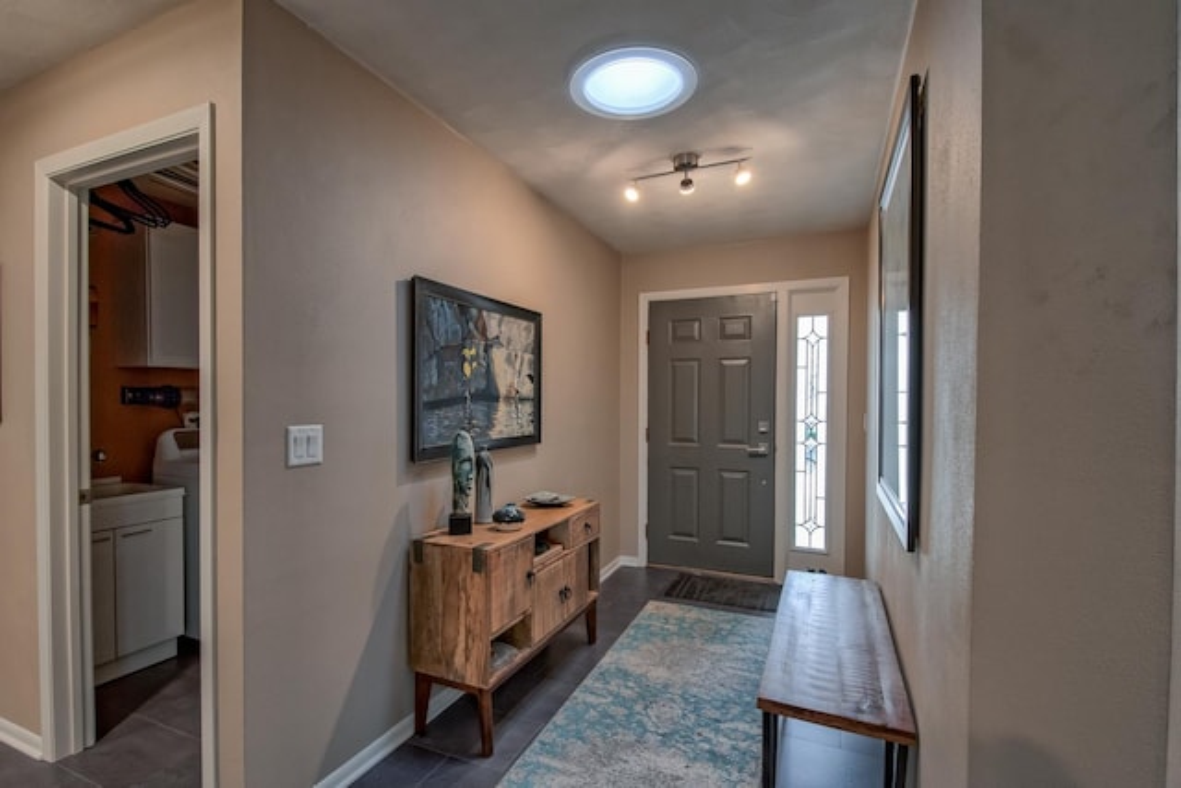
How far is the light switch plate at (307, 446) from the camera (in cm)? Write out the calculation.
Edges: (305, 424), (305, 466)
Real size ≈ 12.7 cm
Size in pixels = 466 − 424 = 42 px
Focal length ≈ 530 px
Depth = focal length × real size / size in pixels = 530 × 12.7 / 42 = 160.3 cm
